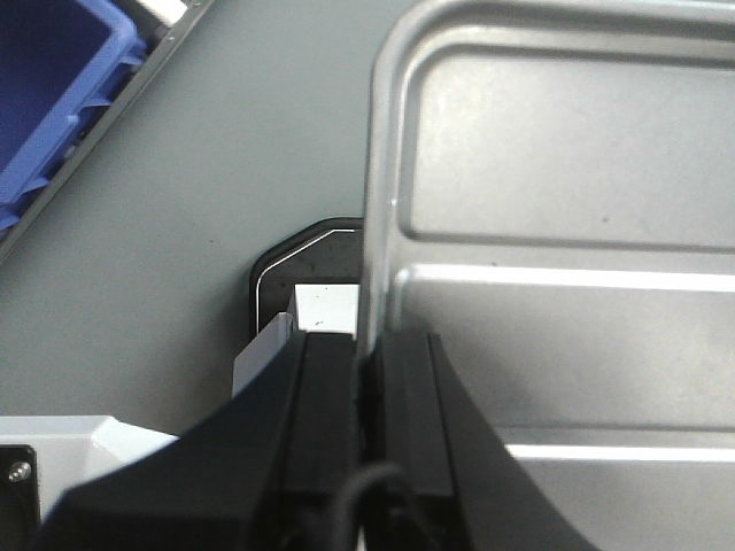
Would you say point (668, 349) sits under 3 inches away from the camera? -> Nope
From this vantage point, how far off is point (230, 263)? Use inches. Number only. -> 38.2
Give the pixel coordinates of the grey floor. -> (173, 230)
